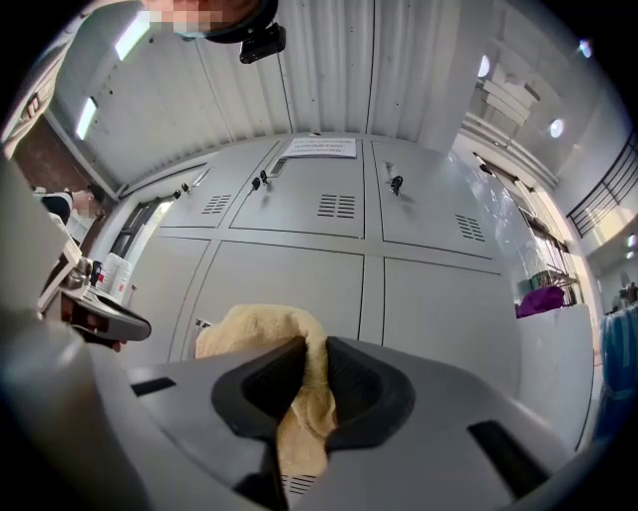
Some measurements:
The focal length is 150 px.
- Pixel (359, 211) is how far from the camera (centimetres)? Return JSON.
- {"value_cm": 26.5}
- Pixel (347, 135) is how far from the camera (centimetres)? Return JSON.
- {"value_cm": 115.1}
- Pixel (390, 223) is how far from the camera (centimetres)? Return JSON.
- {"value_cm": 24.8}
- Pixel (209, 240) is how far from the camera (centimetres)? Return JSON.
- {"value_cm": 26.4}
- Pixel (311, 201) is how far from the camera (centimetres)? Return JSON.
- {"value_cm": 28.7}
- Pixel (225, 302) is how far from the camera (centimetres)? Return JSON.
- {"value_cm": 20.3}
